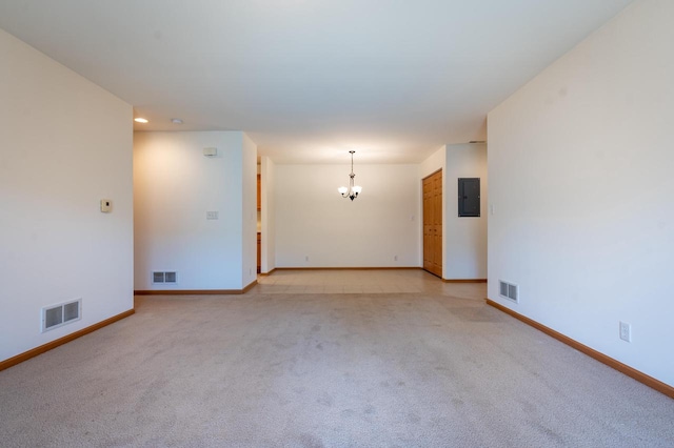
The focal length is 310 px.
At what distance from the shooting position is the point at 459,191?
19.2 ft

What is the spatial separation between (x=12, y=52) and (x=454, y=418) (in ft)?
13.4

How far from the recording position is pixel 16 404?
6.05 feet

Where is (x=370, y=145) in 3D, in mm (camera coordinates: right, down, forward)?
(614, -1452, 5715)

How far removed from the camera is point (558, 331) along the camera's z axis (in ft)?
9.43

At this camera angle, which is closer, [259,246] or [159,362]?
[159,362]

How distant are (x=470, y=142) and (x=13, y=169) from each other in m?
6.10

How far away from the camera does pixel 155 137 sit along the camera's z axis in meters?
4.84

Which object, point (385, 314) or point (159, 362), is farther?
point (385, 314)

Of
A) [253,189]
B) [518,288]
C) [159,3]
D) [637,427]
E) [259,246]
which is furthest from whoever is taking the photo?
[259,246]

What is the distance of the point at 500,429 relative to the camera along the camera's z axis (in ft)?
5.24

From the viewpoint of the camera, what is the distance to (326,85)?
3246mm

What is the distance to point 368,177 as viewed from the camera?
7.61 metres

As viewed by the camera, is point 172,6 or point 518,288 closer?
point 172,6

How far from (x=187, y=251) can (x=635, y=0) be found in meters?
5.52

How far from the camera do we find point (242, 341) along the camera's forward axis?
2883mm

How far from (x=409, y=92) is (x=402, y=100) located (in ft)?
0.72

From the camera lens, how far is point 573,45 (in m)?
2.60

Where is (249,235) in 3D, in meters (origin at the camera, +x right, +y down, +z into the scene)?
(-1.49, 0.19, 5.24)

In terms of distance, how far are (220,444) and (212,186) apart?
157 inches

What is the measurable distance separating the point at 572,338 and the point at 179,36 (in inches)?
163

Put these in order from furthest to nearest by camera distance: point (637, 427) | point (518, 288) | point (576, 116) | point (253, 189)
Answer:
1. point (253, 189)
2. point (518, 288)
3. point (576, 116)
4. point (637, 427)

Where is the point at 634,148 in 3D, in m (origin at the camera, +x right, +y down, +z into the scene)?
(2.06, -0.52, 2.13)
